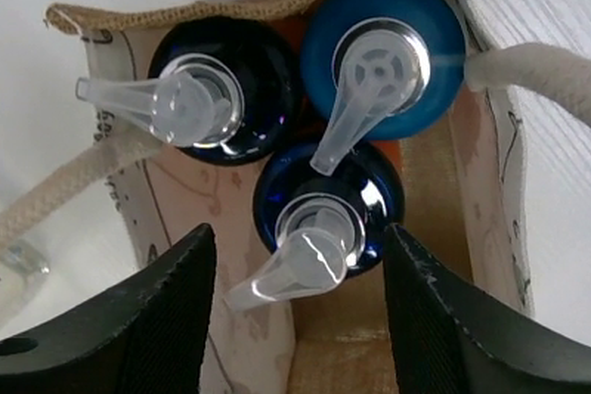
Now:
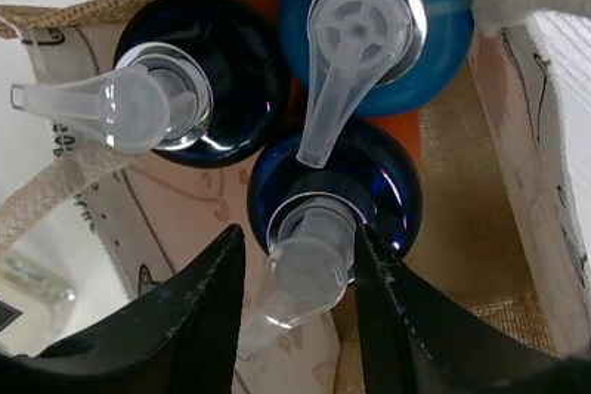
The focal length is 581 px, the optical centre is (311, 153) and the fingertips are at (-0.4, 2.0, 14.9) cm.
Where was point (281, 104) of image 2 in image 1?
[292, 118]
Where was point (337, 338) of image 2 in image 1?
[294, 336]
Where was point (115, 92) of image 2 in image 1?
[170, 94]
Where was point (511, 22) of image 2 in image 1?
[497, 86]
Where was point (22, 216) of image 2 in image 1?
[66, 188]
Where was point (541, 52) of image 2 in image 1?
[515, 111]
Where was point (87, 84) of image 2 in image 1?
[145, 86]
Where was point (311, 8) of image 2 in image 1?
[338, 45]
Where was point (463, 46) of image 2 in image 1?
[451, 94]
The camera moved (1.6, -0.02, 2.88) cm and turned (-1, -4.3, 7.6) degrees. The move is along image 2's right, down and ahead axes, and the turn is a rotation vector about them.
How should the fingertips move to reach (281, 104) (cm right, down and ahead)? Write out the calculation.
Match in image 1: (292, 118)
Lens distortion: small
Corrected for the turn = (292, 118) rotated by (1, 4.3, -7.6) degrees = (330, 108)
Shift in x = 330 - 281 = 49 px
Pixels from centre = 330 - 311 = 19 px
Depth = (focal length * move right - pixels from centre * move ahead) / shift = (581 * 1.6 - 19 * 2.88) / 49 = (929.6 - 54.72) / 49 = 874.88 / 49 = 17.9 cm
Right of the camera = (x - centre x) * depth / focal length = (281 - 311) * 17.9 / 581 = -0.9 cm
Down from the camera = (y - centre y) * depth / focal length = (104 - 153) * 17.9 / 581 = -1.5 cm
Offset = (right, down, depth) - fingertips = (-0.9, -1.5, 17.9) - (-0.4, 2.0, 14.9) = (-0.5, -3.5, 3.0) cm
Would the fingertips close on that exact spot? no
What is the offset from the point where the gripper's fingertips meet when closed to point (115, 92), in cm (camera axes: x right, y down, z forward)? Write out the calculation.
Match in image 1: (170, 94)
Lens distortion: small
Corrected for the turn = (170, 94) rotated by (1, 4.3, -7.6) degrees = (208, 101)
Shift in x = 208 - 115 = 93 px
Pixels from centre = 208 - 311 = -103 px
Depth = (focal length * move right - pixels from centre * move ahead) / shift = (581 * 1.6 - (-103) * 2.88) / 93 = (929.6 - (-296.64)) / 93 = 1226.24 / 93 = 13.2 cm
Right of the camera = (x - centre x) * depth / focal length = (115 - 311) * 13.2 / 581 = -4.5 cm
Down from the camera = (y - centre y) * depth / focal length = (92 - 153) * 13.2 / 581 = -1.4 cm
Offset = (right, down, depth) - fingertips = (-4.5, -1.4, 13.2) - (-0.4, 2.0, 14.9) = (-4.1, -3.4, -1.7) cm
Would the fingertips close on that exact spot? no
